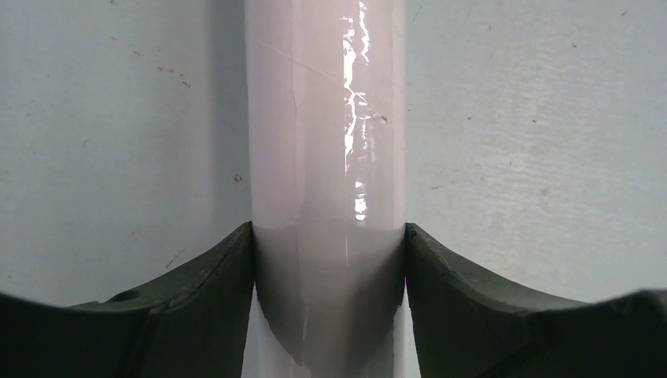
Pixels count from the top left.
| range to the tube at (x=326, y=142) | 12 centimetres |
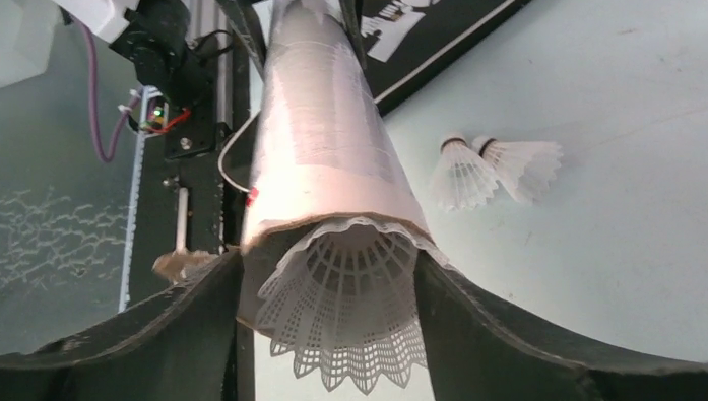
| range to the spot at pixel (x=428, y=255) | 14 centimetres |
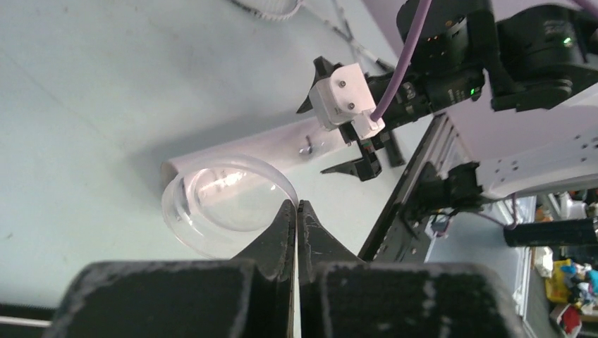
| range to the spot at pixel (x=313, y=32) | 58 centimetres |
